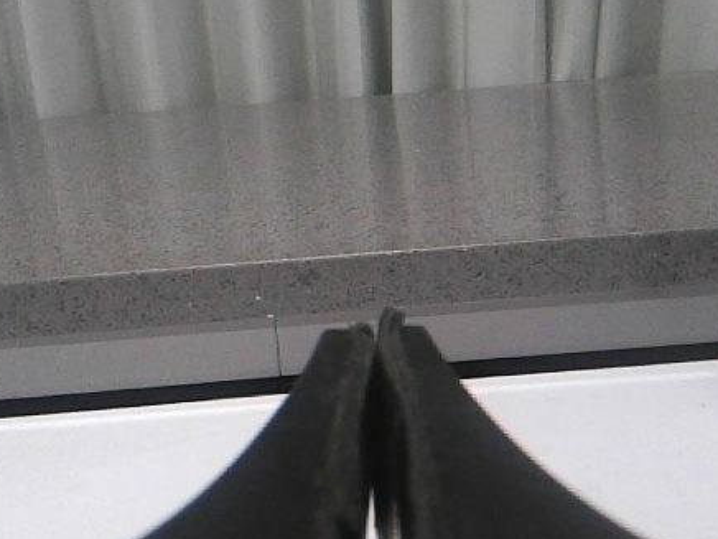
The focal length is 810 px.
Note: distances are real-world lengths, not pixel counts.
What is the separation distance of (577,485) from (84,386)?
0.324 meters

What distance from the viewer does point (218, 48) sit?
3.603 ft

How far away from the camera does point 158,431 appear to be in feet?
1.728

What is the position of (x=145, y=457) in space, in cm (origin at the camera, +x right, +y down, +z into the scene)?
(-12.8, 11.2, 50.3)

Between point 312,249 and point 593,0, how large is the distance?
729 millimetres

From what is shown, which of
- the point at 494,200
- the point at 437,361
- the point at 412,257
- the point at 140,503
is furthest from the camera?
the point at 494,200

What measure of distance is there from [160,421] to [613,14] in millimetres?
837

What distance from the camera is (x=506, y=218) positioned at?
0.559 metres

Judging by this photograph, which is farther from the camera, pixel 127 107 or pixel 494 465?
pixel 127 107

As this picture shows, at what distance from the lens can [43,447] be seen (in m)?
0.522

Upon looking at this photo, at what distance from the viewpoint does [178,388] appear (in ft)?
1.860

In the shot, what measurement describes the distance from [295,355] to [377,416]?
1.468ft

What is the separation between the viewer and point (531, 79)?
3.596 ft

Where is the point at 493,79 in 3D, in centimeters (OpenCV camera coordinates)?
(18.8, -26.4, 110.8)

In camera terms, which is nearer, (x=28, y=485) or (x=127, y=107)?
(x=28, y=485)

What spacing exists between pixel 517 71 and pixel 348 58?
236 mm

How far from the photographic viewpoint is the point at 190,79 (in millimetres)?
1116

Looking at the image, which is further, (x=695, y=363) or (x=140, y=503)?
(x=695, y=363)

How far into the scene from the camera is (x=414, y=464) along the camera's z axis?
84mm

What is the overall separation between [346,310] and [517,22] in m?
0.686

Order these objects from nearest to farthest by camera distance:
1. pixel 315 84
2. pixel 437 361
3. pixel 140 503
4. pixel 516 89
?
1. pixel 437 361
2. pixel 140 503
3. pixel 516 89
4. pixel 315 84

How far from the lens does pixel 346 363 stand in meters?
0.110

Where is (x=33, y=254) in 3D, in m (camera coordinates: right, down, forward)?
(-0.226, -0.011, 0.570)
